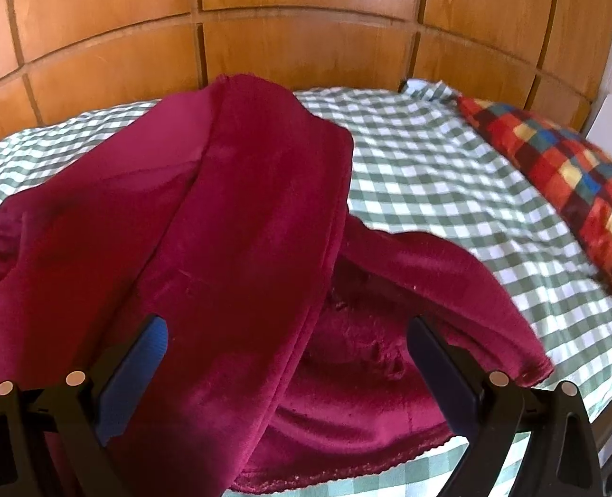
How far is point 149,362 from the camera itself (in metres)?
0.087

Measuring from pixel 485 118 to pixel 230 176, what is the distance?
1.317 feet

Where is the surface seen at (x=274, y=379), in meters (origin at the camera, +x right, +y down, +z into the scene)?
(-0.013, 0.059, 0.121)

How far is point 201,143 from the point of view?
0.251m

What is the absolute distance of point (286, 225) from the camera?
187 millimetres

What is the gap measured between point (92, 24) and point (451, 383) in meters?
0.625

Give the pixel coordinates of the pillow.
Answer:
(573, 185)

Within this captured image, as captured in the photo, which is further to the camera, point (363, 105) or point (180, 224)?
point (363, 105)

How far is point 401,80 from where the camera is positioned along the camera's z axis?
1.595 feet

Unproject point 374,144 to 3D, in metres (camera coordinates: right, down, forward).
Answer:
(0.083, -0.122, 0.327)

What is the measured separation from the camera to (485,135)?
0.359 m

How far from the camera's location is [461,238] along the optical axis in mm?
242

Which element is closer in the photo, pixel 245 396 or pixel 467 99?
pixel 245 396

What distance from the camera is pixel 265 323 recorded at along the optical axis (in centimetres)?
14.3

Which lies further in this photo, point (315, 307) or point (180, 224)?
point (180, 224)

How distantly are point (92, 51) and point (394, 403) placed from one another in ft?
2.069

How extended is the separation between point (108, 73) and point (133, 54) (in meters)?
0.063

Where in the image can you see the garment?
[240, 223]

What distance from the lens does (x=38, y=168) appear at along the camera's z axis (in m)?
0.269
